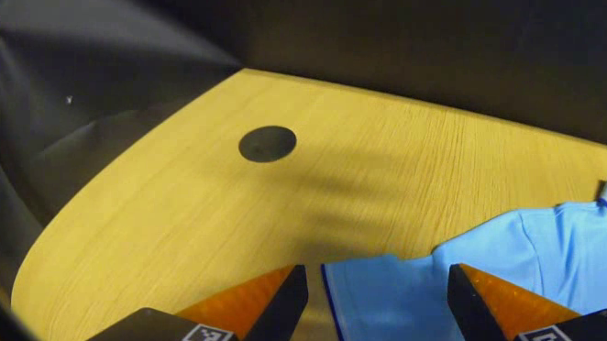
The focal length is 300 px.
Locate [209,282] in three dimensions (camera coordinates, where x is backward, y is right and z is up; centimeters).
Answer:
(-16.4, -6.2, -7.7)

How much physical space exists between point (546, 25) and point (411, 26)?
11.3cm

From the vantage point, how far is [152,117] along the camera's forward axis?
39.2cm

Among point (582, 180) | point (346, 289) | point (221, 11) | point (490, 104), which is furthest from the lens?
point (221, 11)

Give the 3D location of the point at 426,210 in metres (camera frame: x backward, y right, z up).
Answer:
(-0.191, 0.083, -0.033)

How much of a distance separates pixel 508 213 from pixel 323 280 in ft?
0.47

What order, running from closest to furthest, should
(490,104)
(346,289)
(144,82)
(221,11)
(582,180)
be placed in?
(346,289)
(582,180)
(490,104)
(221,11)
(144,82)

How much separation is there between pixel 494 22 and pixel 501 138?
0.13 meters

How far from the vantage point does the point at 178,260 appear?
0.17 meters

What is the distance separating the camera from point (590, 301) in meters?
0.11

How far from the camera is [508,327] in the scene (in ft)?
0.23

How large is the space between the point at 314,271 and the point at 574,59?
26.9 centimetres

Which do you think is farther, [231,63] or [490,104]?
[231,63]

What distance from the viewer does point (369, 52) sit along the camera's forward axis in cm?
25.4

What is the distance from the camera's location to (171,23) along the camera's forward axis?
297 mm

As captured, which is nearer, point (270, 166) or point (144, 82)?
point (270, 166)

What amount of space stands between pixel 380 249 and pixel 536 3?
0.742 feet

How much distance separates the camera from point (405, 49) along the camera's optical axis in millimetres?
232

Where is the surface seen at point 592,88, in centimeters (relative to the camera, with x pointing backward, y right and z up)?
(-15.7, 24.8, 7.7)

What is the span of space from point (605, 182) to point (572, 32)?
0.17 m

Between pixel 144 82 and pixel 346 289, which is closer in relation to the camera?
pixel 346 289

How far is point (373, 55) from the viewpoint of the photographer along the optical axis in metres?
0.26

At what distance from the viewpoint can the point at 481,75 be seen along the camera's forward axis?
0.709 feet
